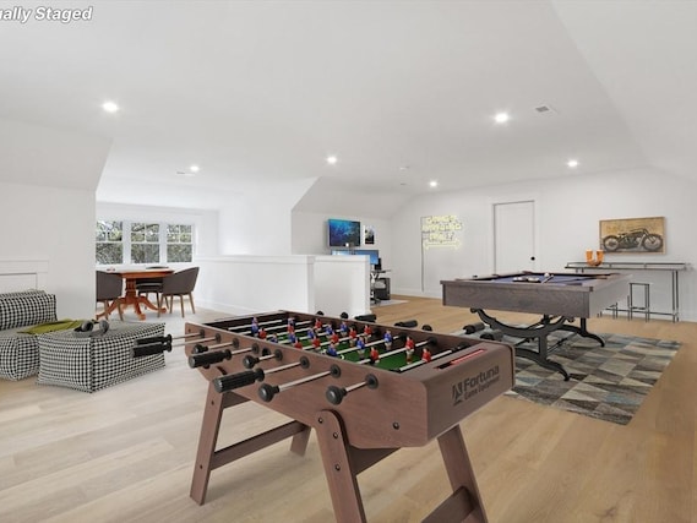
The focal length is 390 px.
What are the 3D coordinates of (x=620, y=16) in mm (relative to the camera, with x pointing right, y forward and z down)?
(1280, 1870, -1154)

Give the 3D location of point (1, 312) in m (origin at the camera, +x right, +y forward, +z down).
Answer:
(-3.07, 3.43, 0.46)

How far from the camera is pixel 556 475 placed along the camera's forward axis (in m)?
1.83

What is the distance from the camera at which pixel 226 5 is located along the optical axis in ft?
6.90

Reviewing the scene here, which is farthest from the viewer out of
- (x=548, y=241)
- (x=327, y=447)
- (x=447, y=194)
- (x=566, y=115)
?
(x=447, y=194)

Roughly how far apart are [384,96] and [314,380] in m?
2.81

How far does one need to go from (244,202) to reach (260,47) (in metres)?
6.19

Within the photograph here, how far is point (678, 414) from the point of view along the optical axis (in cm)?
248

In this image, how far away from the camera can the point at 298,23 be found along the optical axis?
2.27 m

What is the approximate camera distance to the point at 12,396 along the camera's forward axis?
281cm

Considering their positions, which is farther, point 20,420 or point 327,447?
point 20,420

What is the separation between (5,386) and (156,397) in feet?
4.33

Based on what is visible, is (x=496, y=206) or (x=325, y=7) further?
(x=496, y=206)

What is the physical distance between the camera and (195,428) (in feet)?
7.59

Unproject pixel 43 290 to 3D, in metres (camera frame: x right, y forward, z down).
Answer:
(-3.30, 4.19, 0.32)

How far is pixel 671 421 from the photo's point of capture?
7.81 feet

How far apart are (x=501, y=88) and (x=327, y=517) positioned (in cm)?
324

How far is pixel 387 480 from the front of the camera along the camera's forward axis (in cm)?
180

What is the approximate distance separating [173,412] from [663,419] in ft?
10.0

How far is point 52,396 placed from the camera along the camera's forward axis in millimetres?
2820

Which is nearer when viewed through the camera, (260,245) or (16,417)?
(16,417)

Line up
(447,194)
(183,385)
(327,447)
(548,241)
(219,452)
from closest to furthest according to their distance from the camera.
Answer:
1. (327,447)
2. (219,452)
3. (183,385)
4. (548,241)
5. (447,194)

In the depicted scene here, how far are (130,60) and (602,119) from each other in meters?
4.28
